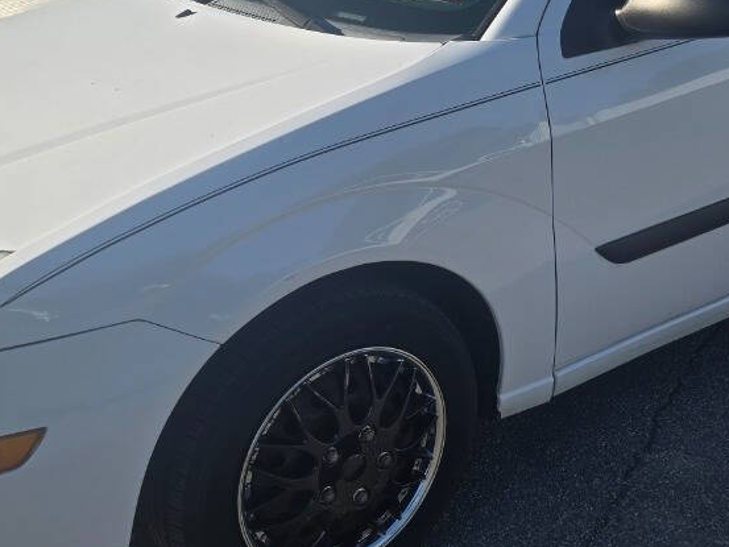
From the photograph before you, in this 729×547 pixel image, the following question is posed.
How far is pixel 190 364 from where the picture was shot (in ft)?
7.06

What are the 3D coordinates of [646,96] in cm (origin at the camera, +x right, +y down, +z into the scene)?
(61, -38, 262)

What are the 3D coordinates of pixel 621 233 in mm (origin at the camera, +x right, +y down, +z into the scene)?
(570, -88, 2696)

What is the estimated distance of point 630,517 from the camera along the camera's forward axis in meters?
2.86

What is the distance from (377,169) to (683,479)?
4.07 feet

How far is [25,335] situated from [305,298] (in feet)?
1.67

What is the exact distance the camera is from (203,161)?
2.17 meters

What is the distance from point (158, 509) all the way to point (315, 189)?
25.7 inches

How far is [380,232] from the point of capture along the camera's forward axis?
2304 mm

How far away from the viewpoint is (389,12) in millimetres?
2634

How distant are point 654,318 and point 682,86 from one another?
566mm

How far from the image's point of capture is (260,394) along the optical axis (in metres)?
2.25

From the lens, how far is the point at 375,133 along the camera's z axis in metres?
2.29

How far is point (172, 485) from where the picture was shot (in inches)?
88.7

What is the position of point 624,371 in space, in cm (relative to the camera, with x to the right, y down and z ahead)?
(74, 27, 347)

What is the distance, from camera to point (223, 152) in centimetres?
219
